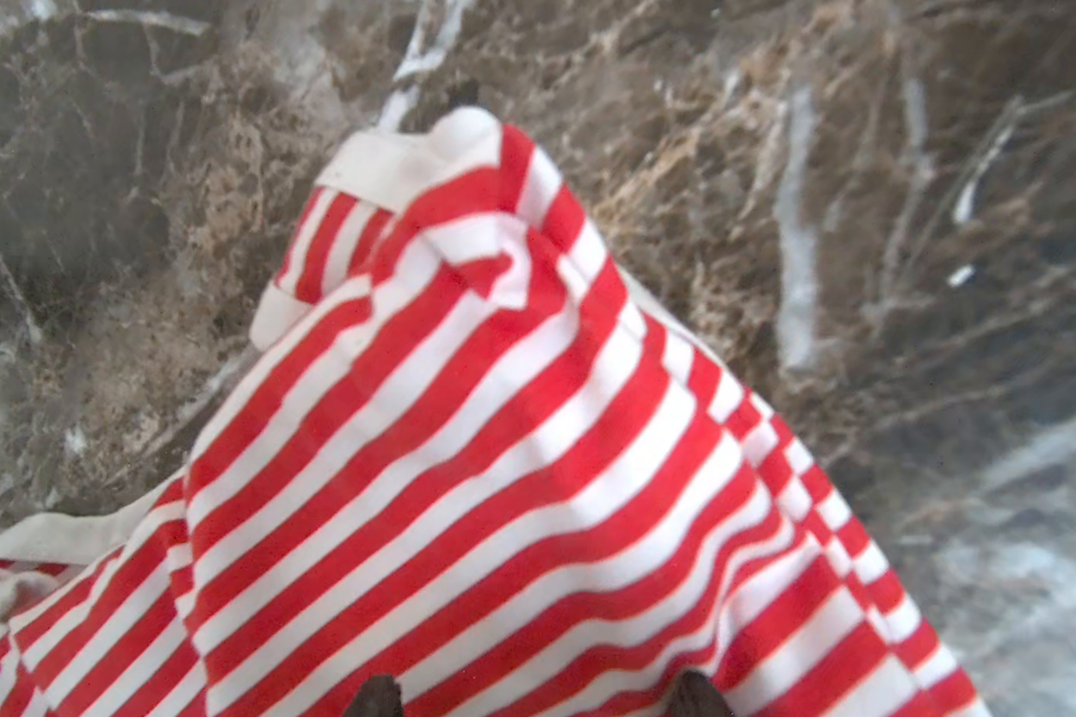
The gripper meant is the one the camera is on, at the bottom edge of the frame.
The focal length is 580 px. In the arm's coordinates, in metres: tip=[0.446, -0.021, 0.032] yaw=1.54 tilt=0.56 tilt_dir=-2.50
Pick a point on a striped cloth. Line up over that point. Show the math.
Striped cloth: pixel (489, 497)
Spot straight below the gripper: (536, 707)
Offset right in the image: about -0.008 m
Offset up in the image: about 0.032 m
Image right, in the arm's axes = (cos(yaw), sin(yaw)) = (cos(1.54), sin(1.54)) = (0.031, 1.000)
Image up, in the arm's axes = (-sin(yaw), cos(yaw)) = (-1.000, 0.031)
Move = offset right * image right + offset up * image up = -0.008 * (0.031, 1.000) + 0.032 * (-1.000, 0.031) = (-0.032, -0.007) m
Goal = tip + move = (0.446, -0.021) + (-0.032, -0.007) = (0.414, -0.028) m
Length of the move = sqrt((-0.032)^2 + (-0.007)^2) = 0.033 m
Lined up to begin with (within 0.02 m)? 0.033 >= 0.02, so no
